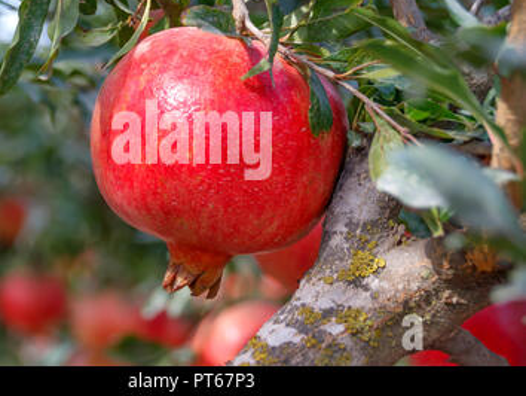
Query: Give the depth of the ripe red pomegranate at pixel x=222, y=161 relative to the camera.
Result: 40.1 cm.
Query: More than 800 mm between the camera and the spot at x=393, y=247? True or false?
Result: False.
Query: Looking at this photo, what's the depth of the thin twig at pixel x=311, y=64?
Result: 41.8 cm.
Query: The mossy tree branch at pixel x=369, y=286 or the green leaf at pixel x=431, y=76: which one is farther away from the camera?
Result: The mossy tree branch.
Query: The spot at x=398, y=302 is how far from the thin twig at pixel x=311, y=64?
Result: 9.5 cm.
